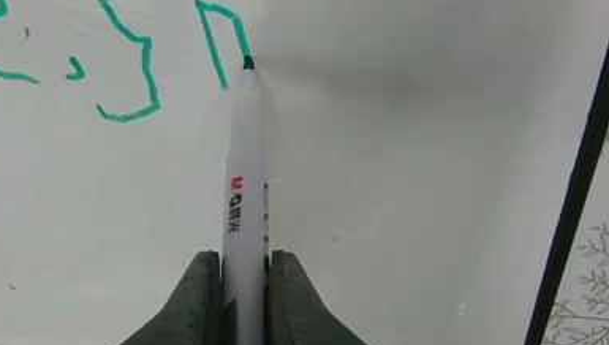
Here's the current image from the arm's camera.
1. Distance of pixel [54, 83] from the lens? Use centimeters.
19.7 cm
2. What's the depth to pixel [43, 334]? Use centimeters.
28.0 cm
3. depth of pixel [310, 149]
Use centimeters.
20.9 cm
